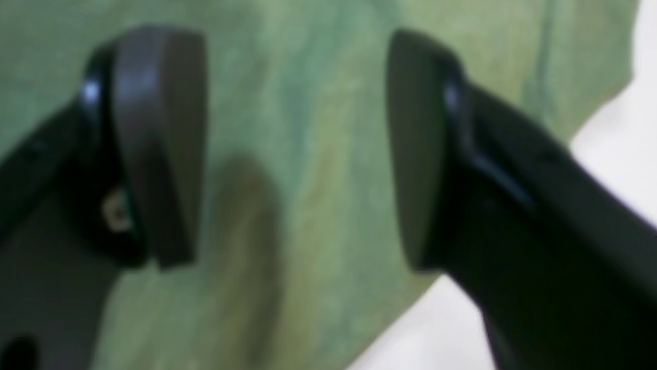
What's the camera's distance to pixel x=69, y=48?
13.4cm
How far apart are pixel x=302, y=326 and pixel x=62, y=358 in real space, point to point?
7.9cm
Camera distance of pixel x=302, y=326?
15.5cm
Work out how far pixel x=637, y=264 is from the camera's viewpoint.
6.2cm
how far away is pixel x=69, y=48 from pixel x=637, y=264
12.6cm
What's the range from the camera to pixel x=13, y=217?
6.9cm
